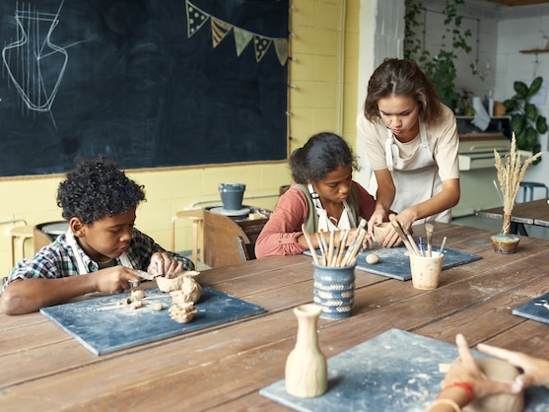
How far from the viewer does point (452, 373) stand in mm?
1077

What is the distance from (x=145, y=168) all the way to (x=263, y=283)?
3.13 metres

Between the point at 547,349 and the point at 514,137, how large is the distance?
127cm

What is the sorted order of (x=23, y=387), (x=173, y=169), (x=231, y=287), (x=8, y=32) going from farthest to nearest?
(x=173, y=169)
(x=8, y=32)
(x=231, y=287)
(x=23, y=387)

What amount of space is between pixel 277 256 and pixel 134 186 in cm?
62

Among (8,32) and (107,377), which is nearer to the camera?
(107,377)

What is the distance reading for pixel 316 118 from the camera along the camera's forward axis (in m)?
5.91

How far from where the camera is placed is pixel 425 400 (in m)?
1.11

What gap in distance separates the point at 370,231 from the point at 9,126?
2.83 meters

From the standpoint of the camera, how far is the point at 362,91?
6.11 m

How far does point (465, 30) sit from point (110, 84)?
197 inches

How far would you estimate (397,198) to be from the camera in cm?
324

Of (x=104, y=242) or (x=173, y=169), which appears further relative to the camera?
(x=173, y=169)

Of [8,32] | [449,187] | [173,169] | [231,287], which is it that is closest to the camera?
[231,287]

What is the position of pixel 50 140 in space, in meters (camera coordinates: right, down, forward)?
(-1.60, -0.47, 4.40)

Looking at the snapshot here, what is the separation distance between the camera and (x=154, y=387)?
1.18m

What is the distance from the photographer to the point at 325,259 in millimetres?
1665

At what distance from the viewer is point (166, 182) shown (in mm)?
4993

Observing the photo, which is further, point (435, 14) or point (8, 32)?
point (435, 14)

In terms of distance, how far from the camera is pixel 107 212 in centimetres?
192

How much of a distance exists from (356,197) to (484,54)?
19.9ft

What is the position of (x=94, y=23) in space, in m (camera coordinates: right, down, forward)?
(-1.32, -1.33, 4.48)

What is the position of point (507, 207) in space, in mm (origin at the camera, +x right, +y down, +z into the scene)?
(952, 6, 2487)
